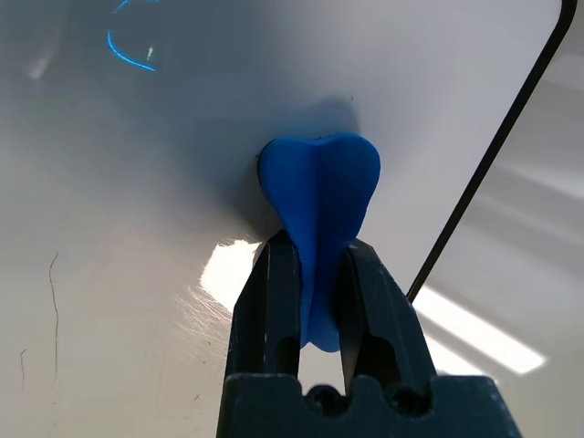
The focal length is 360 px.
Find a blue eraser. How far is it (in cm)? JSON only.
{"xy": [319, 192], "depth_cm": 10.7}
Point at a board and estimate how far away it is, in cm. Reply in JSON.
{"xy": [138, 182], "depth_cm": 11.0}
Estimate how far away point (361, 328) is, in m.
0.082
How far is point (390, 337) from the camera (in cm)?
8.0
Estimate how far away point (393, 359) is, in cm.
7.7
